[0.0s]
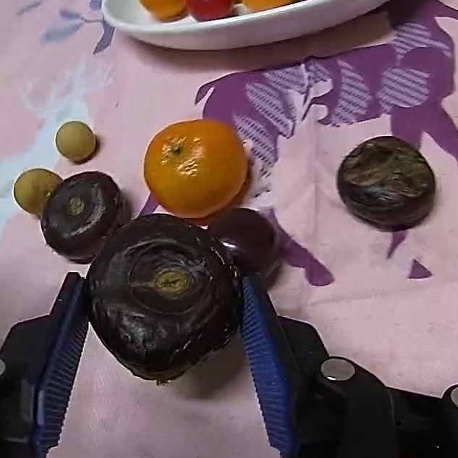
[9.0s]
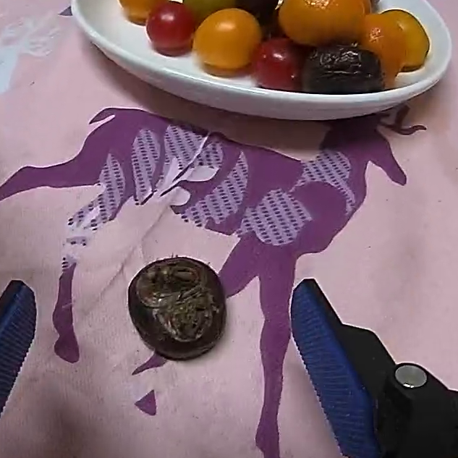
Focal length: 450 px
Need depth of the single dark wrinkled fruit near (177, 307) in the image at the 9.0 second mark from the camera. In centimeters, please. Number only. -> 14.4
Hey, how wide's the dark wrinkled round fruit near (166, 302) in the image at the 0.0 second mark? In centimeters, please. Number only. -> 4.2
